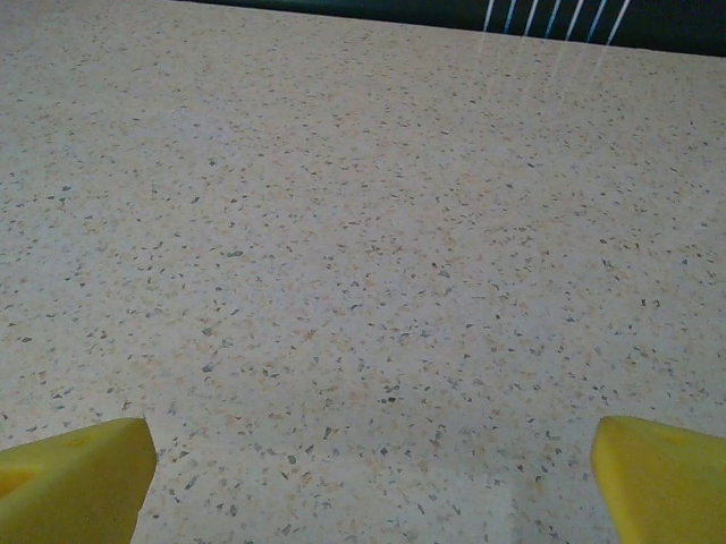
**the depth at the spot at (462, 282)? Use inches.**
~8.3 in

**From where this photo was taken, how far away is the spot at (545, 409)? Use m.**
~0.173 m

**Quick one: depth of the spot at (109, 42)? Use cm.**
~34.4 cm

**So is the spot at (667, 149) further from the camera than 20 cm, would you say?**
yes

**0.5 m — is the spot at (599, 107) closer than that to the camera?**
yes

